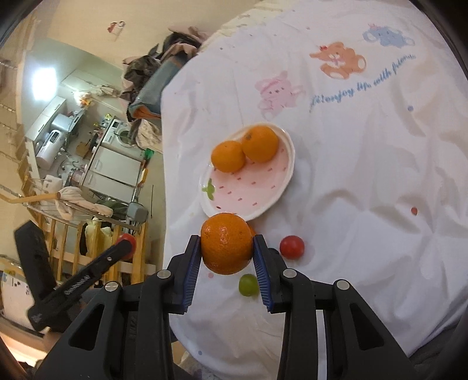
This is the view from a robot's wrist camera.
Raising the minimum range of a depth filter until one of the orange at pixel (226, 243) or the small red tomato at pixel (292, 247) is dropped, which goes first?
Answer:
the orange
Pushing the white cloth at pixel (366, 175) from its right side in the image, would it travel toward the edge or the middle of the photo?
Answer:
the middle
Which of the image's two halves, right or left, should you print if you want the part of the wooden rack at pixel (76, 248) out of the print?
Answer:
right
